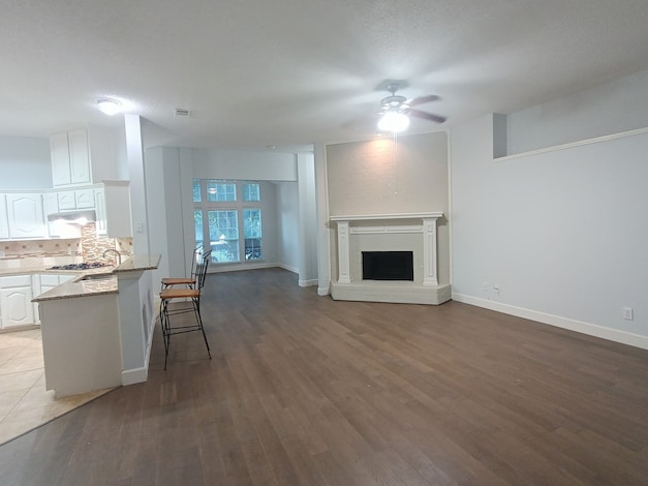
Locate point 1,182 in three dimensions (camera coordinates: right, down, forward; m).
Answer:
(-4.43, -0.83, 4.70)

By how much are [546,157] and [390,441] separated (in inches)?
144

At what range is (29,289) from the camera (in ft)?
14.4

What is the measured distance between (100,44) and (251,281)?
19.0ft

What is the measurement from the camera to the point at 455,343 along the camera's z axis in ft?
12.0

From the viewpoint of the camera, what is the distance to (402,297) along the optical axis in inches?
211

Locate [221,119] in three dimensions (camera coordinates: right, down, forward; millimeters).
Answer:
(-1284, -1550, 4307)

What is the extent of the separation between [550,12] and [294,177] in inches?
228

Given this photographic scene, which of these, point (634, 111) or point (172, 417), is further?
point (634, 111)

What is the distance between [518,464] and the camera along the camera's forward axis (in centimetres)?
189

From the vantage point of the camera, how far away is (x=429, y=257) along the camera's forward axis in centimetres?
538

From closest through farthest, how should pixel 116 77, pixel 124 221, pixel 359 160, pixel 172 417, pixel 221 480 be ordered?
pixel 221 480 < pixel 172 417 < pixel 116 77 < pixel 124 221 < pixel 359 160

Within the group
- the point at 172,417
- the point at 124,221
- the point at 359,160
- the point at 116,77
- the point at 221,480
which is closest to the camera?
the point at 221,480

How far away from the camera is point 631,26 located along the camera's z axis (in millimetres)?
2479

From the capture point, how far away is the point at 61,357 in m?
2.81

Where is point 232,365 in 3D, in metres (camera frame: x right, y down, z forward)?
(-0.89, 1.19, 3.33)

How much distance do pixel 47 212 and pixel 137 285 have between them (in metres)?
2.84

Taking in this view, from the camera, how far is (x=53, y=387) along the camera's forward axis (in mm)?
2798

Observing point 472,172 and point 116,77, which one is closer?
point 116,77

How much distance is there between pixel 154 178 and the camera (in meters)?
5.84

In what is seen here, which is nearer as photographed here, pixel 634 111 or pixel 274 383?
pixel 274 383

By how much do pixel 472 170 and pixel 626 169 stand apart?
184cm

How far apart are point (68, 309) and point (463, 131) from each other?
5202 mm
